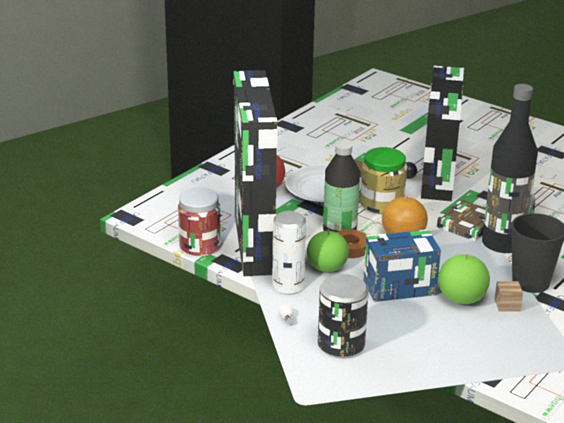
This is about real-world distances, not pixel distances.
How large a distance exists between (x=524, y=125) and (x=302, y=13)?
165.6cm

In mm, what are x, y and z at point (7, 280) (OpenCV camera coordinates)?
(-823, 208, 3451)

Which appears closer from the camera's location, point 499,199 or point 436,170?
point 499,199

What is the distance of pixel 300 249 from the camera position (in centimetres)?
186.6

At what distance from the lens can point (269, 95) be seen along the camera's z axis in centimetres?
189.0

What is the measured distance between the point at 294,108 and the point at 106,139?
0.95 metres

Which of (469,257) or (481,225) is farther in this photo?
(481,225)

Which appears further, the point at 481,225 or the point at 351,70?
the point at 351,70

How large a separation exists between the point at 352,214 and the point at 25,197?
209.2 centimetres

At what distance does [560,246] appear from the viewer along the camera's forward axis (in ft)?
6.16

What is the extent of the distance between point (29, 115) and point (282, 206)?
2.33 m

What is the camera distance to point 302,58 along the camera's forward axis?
11.676 ft

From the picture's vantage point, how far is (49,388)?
302.1 centimetres

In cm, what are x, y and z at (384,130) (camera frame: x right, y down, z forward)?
(21.8, -17.3, 244.3)

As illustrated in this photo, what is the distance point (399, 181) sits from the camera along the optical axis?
2.11 m

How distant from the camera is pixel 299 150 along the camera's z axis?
92.77 inches

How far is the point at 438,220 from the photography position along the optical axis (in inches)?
82.26
